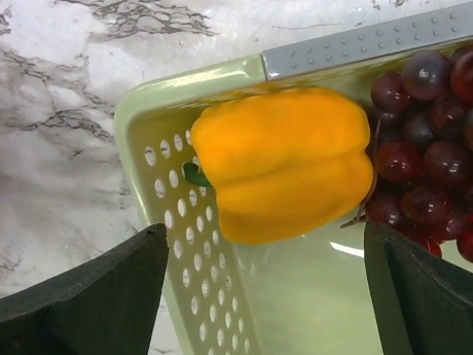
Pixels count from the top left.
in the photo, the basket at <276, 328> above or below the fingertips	below
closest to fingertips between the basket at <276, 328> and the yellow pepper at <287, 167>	the yellow pepper
